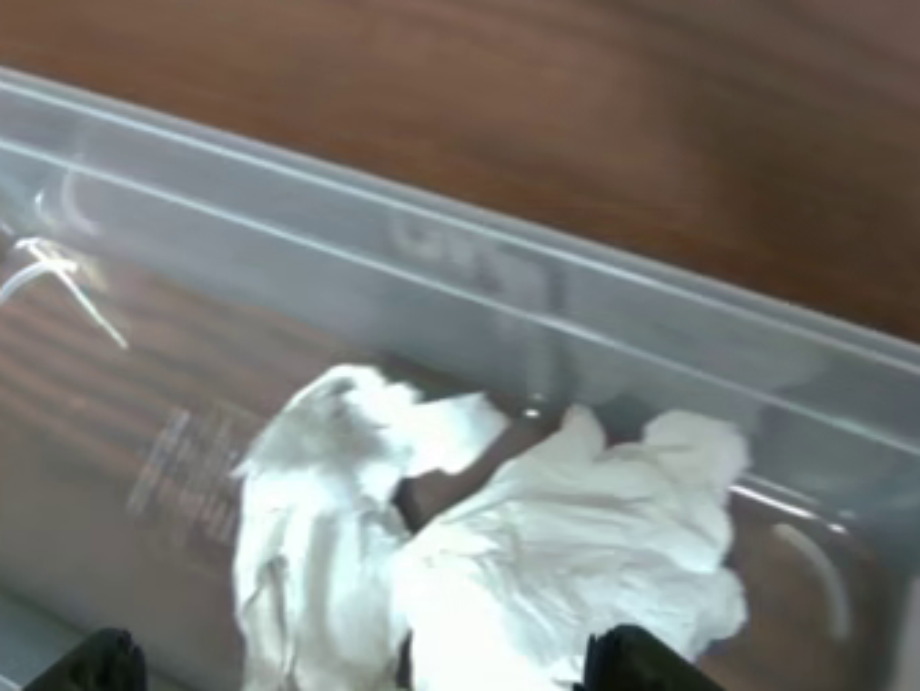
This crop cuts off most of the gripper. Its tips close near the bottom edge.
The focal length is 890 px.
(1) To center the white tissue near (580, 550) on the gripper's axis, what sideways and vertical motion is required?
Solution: right 0.056 metres, then down 0.069 metres
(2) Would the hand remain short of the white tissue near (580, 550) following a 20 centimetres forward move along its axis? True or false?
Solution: false
